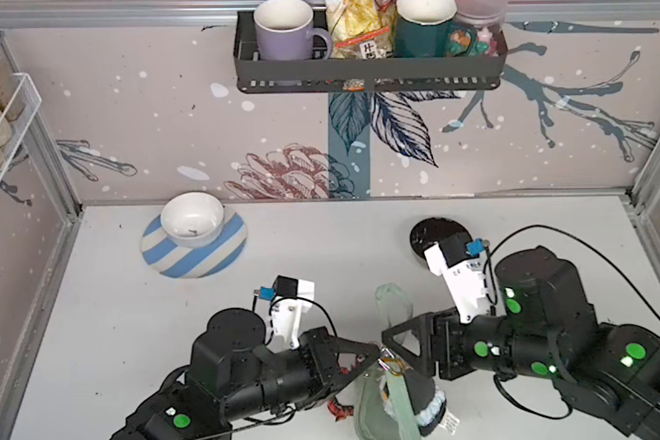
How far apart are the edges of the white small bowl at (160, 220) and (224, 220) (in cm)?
12.0
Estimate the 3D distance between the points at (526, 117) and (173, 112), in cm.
68.1
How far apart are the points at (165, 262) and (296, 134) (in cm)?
35.7
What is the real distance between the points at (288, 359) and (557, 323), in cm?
27.5
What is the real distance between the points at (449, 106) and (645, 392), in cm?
77.2
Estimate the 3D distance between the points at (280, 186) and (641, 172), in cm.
74.5
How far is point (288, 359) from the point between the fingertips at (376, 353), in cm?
12.0
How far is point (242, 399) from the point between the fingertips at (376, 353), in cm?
17.8
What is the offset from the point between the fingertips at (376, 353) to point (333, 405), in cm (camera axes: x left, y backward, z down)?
4.9, -15.0, 10.0
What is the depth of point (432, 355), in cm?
61.7
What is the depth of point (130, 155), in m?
1.196
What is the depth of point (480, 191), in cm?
127.2
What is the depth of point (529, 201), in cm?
127.8
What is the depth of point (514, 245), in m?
1.153
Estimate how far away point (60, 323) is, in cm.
105.9
